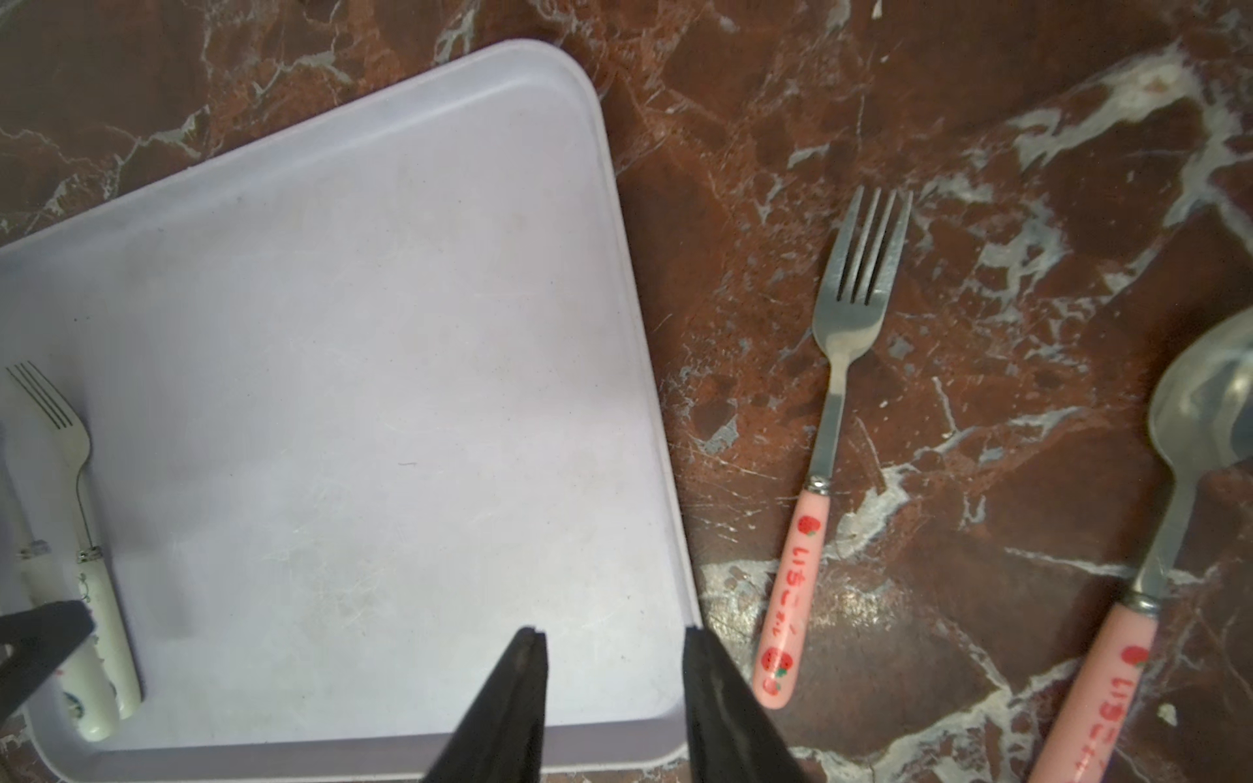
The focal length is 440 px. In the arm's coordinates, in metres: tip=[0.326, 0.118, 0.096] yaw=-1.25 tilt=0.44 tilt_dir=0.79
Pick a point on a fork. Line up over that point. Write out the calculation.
Fork: at (855, 291)
Spot straight below the gripper: (662, 511)
Offset right in the image ≈ 0.070 m
Offset up in the image ≈ 0.081 m
Image right, in the arm's axes = (cos(yaw), sin(yaw)) = (cos(-1.25), sin(-1.25)) = (0.315, -0.949)
Image up, in the arm's axes = (-sin(yaw), cos(yaw)) = (0.949, 0.315)
Move = offset right × image right + offset up × image up = 0.070 × (0.315, -0.949) + 0.081 × (0.949, 0.315) = (0.099, -0.041) m
Goal = tip + move = (0.326, 0.118) + (0.099, -0.041) = (0.425, 0.077) m
Distance to move = √(0.099² + (-0.041)²) = 0.107 m
Lined up already (within 0.02 m)? 0.107 ≥ 0.02, so no
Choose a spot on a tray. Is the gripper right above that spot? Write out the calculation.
Tray: at (337, 333)
Spot straight below the gripper: (662, 511)
Offset right in the image ≈ -0.152 m
Offset up in the image ≈ 0.067 m
Image right, in the arm's axes = (cos(yaw), sin(yaw)) = (cos(-1.25), sin(-1.25)) = (0.315, -0.949)
Image up, in the arm's axes = (-sin(yaw), cos(yaw)) = (0.949, 0.315)
Move = offset right × image right + offset up × image up = -0.152 × (0.315, -0.949) + 0.067 × (0.949, 0.315) = (0.016, 0.165) m
Goal = tip + move = (0.326, 0.118) + (0.016, 0.165) = (0.342, 0.283) m
Distance to move = √(0.016² + 0.165²) = 0.166 m
Lined up (within 0.02 m)? 0.166 ≥ 0.02, so no
